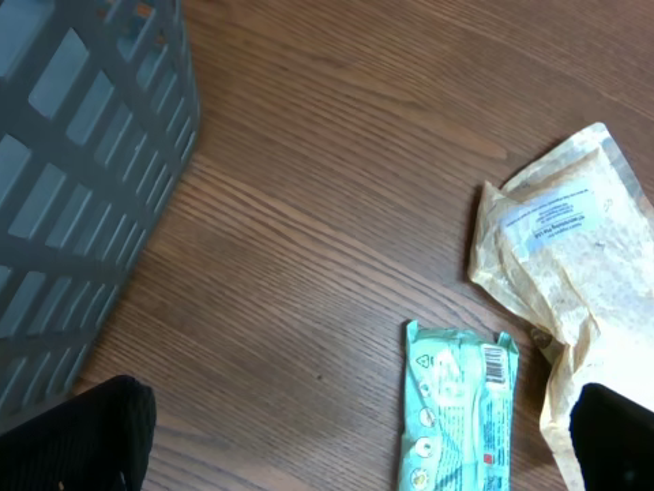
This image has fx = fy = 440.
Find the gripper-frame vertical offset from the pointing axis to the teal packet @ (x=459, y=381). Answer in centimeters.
Move 13.7 cm down.
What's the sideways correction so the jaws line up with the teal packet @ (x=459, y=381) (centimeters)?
Estimate: 6.9 cm right.
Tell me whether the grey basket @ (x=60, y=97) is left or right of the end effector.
Should be left.
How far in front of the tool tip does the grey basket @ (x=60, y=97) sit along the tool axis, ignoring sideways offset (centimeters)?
7.4 cm ahead.
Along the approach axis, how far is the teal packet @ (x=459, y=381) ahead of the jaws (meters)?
It's 0.154 m.
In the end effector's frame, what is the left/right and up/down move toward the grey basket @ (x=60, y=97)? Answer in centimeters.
Shift 9.3 cm left and 5.4 cm up.
